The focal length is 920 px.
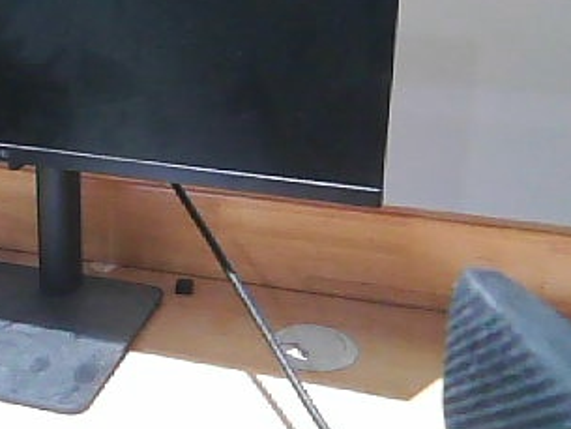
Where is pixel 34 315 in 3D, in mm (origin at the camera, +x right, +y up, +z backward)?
(-204, -82, -746)

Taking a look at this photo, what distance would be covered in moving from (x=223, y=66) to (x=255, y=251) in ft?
0.86

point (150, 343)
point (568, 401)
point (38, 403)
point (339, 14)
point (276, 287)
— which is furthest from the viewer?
point (276, 287)

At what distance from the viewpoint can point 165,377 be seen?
695 mm

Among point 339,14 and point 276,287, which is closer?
point 339,14

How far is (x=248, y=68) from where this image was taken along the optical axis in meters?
0.59

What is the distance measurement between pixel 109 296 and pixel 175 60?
26.6 centimetres

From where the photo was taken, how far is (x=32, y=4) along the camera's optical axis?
0.60 m

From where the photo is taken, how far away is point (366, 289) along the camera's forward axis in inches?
32.12

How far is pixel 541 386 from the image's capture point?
0.323 ft

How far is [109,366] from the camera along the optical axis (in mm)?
691

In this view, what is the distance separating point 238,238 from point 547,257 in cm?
25.5

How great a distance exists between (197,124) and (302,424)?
22.1 cm

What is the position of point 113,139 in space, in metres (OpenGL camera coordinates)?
(-0.118, 0.051, -0.623)

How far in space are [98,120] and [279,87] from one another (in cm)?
13.0

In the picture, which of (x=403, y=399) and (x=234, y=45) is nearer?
(x=234, y=45)

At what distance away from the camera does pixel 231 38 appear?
0.59m

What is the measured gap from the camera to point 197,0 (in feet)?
1.91

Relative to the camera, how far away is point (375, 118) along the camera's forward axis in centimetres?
59.1

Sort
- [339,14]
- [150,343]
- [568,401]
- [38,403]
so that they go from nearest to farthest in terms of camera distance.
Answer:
[568,401], [339,14], [38,403], [150,343]

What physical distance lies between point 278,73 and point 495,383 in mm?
493

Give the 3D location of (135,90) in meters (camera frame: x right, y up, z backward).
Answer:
(-0.101, 0.083, -0.610)

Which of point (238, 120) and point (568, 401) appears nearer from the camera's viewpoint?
point (568, 401)
